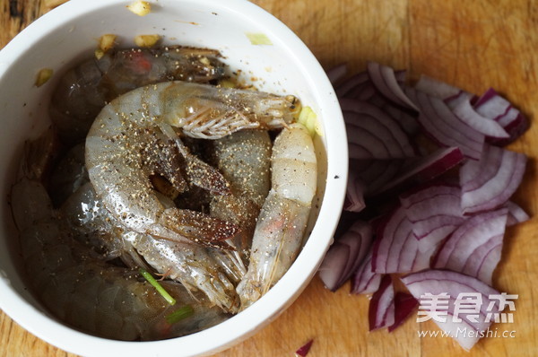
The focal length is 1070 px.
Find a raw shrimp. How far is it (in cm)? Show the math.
Position in the image: (95, 280)
Edge pixels: (13, 212), (186, 334)
Size in the image = √((186 - 13)² + (334 - 212)²) = 212 px
Physical size ≈ 8.1 cm
Depth = focal length · physical size / size in the image = 1070 · 8.1 / 212 = 40.9 cm
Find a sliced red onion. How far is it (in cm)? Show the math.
Position in the image: (453, 294)
Edge pixels: (409, 274), (490, 325)
Size in the image = √((490 - 409)² + (325 - 274)²) = 96 px
Physical size ≈ 4.3 cm
Depth = focal length · physical size / size in the image = 1070 · 4.3 / 96 = 47.9 cm
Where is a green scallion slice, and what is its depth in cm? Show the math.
Position in the image: (157, 286)
Edge pixels: (140, 268), (174, 304)
Size in the image = √((174 - 140)² + (304 - 268)²) = 50 px
Physical size ≈ 1.9 cm
Depth = focal length · physical size / size in the image = 1070 · 1.9 / 50 = 40.7 cm
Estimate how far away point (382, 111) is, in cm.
50.8
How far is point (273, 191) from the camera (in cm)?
40.9
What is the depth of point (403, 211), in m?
0.492
